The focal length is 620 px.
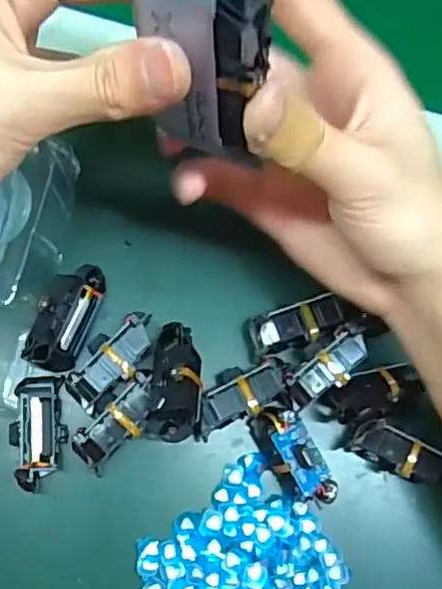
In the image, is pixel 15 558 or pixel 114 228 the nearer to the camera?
pixel 15 558

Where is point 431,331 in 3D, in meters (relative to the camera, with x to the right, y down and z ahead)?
(0.087, 0.016, 0.267)

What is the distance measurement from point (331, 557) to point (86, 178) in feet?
0.757

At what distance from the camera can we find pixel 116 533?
0.956 ft

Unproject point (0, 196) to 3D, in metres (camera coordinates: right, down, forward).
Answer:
(-0.111, -0.049, 0.312)

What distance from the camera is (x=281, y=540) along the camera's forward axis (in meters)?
0.297

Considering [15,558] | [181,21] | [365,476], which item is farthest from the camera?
[365,476]

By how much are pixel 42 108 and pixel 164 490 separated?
189 millimetres

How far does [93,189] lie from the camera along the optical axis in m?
0.325

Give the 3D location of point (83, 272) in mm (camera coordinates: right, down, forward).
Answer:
(-69, -11, 307)

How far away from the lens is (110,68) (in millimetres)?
197

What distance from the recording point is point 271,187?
10.64 inches

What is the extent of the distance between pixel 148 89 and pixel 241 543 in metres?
0.210

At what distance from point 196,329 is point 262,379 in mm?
49

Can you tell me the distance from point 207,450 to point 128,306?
8.5 cm

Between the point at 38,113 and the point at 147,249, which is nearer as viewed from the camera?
the point at 38,113

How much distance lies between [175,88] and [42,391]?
6.07 inches

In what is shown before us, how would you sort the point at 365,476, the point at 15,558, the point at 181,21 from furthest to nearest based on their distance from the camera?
the point at 365,476 > the point at 15,558 > the point at 181,21

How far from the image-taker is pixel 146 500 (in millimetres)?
297

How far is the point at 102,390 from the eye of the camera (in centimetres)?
28.6

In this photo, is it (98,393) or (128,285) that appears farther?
(128,285)

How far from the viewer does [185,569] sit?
11.36 inches

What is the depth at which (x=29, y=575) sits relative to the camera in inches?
11.01
